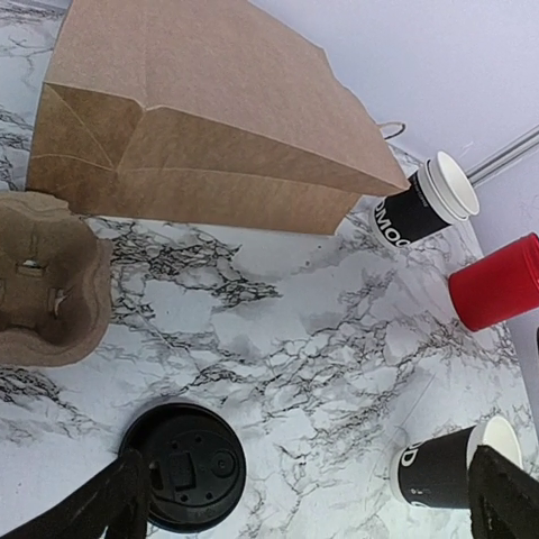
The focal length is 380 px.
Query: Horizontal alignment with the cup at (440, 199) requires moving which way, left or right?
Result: right
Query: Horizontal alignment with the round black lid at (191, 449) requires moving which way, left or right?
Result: left
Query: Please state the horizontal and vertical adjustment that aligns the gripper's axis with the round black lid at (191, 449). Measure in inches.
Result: 2.8 left / 4.0 down
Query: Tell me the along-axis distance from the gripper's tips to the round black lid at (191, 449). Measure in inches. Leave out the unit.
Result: 3.5
